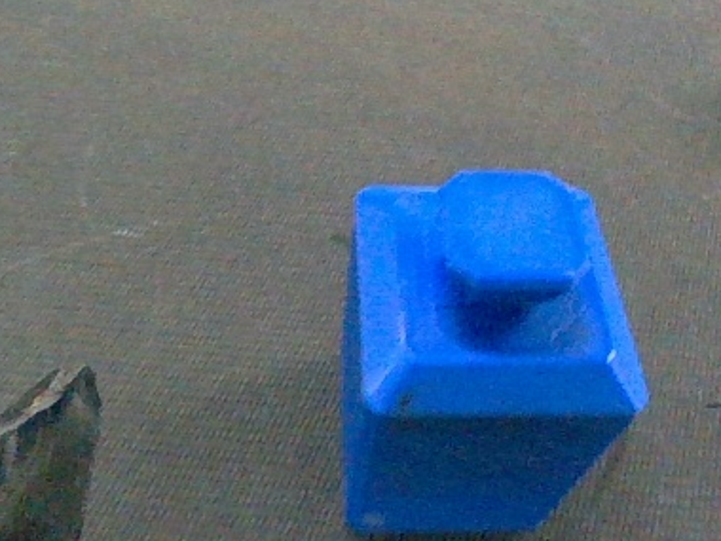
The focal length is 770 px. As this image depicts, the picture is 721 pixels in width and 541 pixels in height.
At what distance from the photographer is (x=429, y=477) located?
0.150 meters

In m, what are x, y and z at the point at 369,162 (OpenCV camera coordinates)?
(0.003, -0.035, 0.249)

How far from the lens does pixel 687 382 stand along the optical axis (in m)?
0.208

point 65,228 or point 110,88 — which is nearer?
point 65,228

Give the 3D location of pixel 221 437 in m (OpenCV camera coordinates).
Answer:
(-0.034, 0.041, 0.190)

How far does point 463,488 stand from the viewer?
157mm

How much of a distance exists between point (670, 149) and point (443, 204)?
16.9cm

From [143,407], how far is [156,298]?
0.033 metres

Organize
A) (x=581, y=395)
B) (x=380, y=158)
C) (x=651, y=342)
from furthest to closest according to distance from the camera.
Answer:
(x=380, y=158) > (x=651, y=342) > (x=581, y=395)

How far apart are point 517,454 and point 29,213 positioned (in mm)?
163

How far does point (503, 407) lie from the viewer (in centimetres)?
12.2

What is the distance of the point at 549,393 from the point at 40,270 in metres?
0.154

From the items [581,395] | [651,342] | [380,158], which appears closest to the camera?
[581,395]

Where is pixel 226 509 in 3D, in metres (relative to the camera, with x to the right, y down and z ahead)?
(-0.031, 0.055, 0.179)

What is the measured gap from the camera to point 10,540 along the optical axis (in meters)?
0.080

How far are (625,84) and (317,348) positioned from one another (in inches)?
6.25

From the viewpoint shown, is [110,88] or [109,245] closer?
[109,245]

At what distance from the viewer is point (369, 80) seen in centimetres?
27.3

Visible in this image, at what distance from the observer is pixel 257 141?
0.251m

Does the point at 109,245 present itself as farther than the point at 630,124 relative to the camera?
No

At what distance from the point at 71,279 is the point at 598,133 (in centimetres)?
17.8

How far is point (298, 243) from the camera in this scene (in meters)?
0.227

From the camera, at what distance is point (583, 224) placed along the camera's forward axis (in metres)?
0.120
